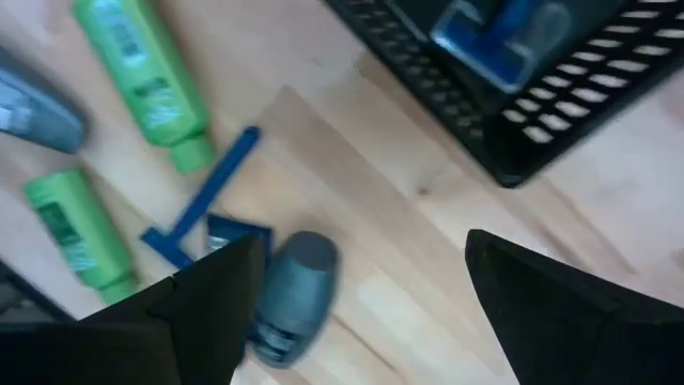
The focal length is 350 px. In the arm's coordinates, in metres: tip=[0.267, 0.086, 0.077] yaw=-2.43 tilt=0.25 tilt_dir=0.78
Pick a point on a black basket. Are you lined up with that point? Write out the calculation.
Black basket: at (621, 60)
Spot straight below the gripper: (399, 168)
Error right in the image: about 0.077 m
Error up in the image: about 0.056 m
Image right, in the arm's axes = (cos(yaw), sin(yaw)) = (cos(-2.43), sin(-2.43)) = (-0.757, -0.653)
Image up, in the arm's axes = (-sin(yaw), cos(yaw)) = (0.653, -0.757)
Move = error right * image right + error up * image up = 0.077 * (-0.757, -0.653) + 0.056 * (0.653, -0.757) = (-0.022, -0.093) m
Goal = tip + move = (0.267, 0.086) + (-0.022, -0.093) = (0.245, -0.007) m
Distance to move = sqrt((-0.022)^2 + (-0.093)^2) = 0.096 m
Lined up (within 0.02 m)? 0.096 >= 0.02, so no
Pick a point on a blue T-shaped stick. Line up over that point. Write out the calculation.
Blue T-shaped stick: at (165, 244)
Spot straight below the gripper: (399, 168)
Error right in the image: about -0.144 m
Error up in the image: about -0.058 m
Image right, in the arm's axes = (cos(yaw), sin(yaw)) = (cos(-2.43), sin(-2.43)) = (-0.757, -0.653)
Image up, in the arm's axes = (-sin(yaw), cos(yaw)) = (0.653, -0.757)
Move = error right * image right + error up * image up = -0.144 * (-0.757, -0.653) + (-0.058) * (0.653, -0.757) = (0.071, 0.138) m
Goal = tip + move = (0.267, 0.086) + (0.071, 0.138) = (0.338, 0.224) m
Distance to move = sqrt(0.071^2 + 0.138^2) = 0.155 m
Lined up to begin with (within 0.02 m)? 0.155 >= 0.02, so no
